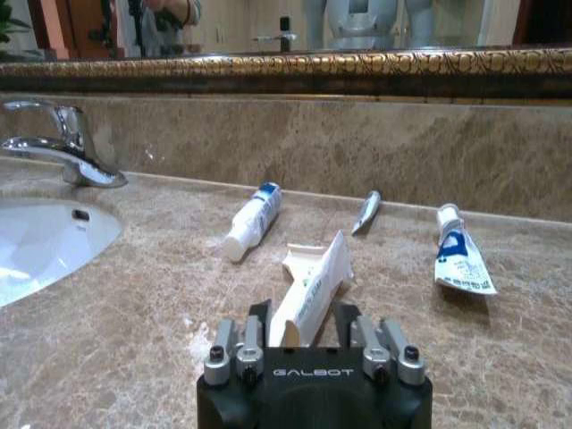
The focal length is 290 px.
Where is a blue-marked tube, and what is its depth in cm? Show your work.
Pixel: (460, 258)
Edges: (434, 263), (476, 246)
Size in pixels = √((476 − 434)² + (263 − 246)²) = 45 px
Real size ≈ 5.3 cm
Distance = focal length × real size ÷ size in pixels = 290 × 5.3 ÷ 45 = 34.2 cm
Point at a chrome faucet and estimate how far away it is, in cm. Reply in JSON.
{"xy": [63, 151], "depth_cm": 53.2}
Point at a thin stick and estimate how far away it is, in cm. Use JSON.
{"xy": [365, 211], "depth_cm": 41.1}
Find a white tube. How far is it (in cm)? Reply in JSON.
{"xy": [252, 220], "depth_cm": 36.3}
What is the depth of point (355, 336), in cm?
15.2
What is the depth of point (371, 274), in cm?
32.5
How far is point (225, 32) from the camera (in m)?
2.36
